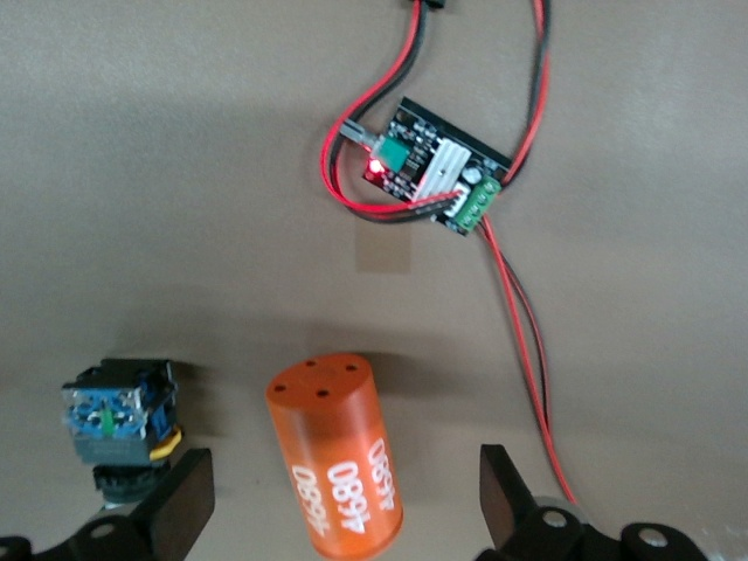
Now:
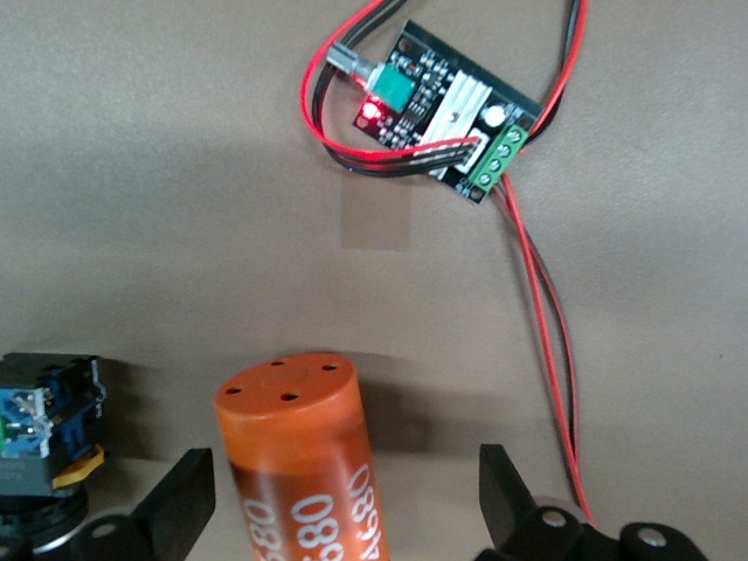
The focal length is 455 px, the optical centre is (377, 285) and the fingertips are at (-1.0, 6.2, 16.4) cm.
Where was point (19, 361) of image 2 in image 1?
[116, 367]
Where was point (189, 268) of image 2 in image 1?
[237, 291]
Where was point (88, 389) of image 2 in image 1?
[166, 385]
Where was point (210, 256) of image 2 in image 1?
[253, 282]
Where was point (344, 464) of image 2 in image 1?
[365, 441]
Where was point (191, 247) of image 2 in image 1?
[237, 275]
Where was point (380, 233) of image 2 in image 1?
[387, 260]
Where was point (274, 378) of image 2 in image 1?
[309, 377]
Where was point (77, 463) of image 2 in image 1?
[164, 441]
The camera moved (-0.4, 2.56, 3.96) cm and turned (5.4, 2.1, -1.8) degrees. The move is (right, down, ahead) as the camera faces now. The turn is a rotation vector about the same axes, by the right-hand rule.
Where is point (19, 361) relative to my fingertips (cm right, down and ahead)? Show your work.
Same point in image 1: (116, 367)
Lens distortion: small
With the camera's turn undone = (116, 367) rotated by (-5.4, -2.1, 1.8) degrees = (84, 406)
Shift in x = 84 - 19 = 65 px
Pixels from centre = 84 - 377 = -293 px
Depth = (focal length * move right - pixels from centre * move ahead) / shift = (455 * (-0.4) - (-293) * 3.96) / 65 = (-182 - (-1160.28)) / 65 = 978.28 / 65 = 15.1 cm
Right of the camera: about -12.1 cm
Down from the camera: about 2.5 cm
From the fingertips = (right, down, depth) - fingertips = (-12.1, 2.5, 15.1) - (-1.0, 6.2, 16.4) = (-11.1, -3.7, -1.3) cm
Between the fingers? no
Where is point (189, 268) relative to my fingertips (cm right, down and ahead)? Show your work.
Same point in image 1: (237, 291)
Lens distortion: small
With the camera's turn undone = (237, 291) rotated by (-5.4, -2.1, 1.8) degrees = (217, 330)
Shift in y = 330 - 268 = 62 px
Pixels from centre = 330 - 285 = 45 px
Depth = (focal length * move down - pixels from centre * move ahead) / shift = (455 * 2.56 - 45 * 3.96) / 62 = (1164.8 - 178.2) / 62 = 986.6 / 62 = 15.9 cm
Right of the camera = (x - centre x) * depth / focal length = (189 - 377) * 15.9 / 455 = -6.6 cm
Down from the camera = (y - centre y) * depth / focal length = (268 - 285) * 15.9 / 455 = -0.6 cm
From the fingertips = (right, down, depth) - fingertips = (-6.6, -0.6, 15.9) - (-1.0, 6.2, 16.4) = (-5.6, -6.8, -0.5) cm
Between the fingers? no
